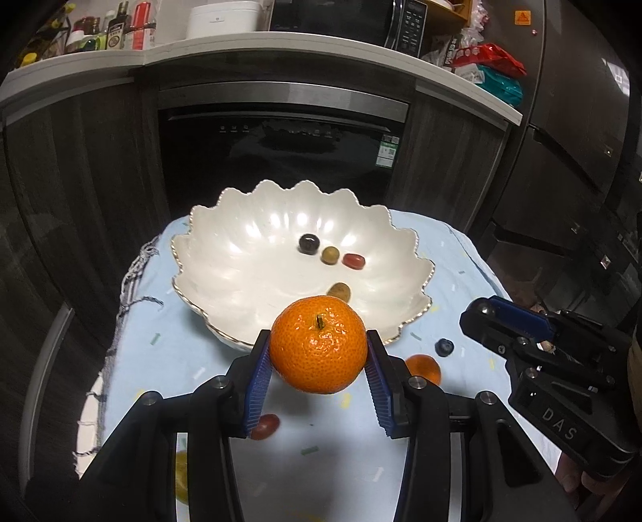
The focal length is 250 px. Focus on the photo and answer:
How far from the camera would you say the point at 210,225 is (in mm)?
278

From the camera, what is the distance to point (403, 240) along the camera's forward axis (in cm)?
30.5

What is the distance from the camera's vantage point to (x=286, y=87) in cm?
40.3

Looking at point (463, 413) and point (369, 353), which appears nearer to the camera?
point (463, 413)

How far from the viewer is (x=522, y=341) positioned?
0.294 ft

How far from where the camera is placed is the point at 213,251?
0.275 meters

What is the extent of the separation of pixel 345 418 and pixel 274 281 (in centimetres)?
17.2

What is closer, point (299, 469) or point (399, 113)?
point (299, 469)

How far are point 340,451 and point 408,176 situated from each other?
608 millimetres

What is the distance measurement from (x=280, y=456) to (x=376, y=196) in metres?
0.603

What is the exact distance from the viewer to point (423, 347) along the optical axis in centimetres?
25.2

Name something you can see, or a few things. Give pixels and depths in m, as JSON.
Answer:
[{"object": "light blue cloth", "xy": [441, 273], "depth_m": 0.351}, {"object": "red cherry tomato", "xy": [353, 261], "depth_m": 0.318}, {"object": "dark oven", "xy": [281, 153], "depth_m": 0.517}, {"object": "dark grape", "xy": [308, 244], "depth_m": 0.319}, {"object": "green grape", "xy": [330, 255], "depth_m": 0.314}, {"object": "brownish fruit", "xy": [340, 290], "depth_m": 0.261}]

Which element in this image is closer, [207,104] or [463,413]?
[463,413]

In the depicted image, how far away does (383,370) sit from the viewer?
0.086 metres

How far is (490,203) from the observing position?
591 millimetres

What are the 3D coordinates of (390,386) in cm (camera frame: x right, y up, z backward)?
(2.5, -3.9, -7.6)

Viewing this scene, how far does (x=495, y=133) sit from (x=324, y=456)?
2.561ft

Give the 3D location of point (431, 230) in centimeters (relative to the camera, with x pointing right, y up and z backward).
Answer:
(21.9, 8.3, -43.3)
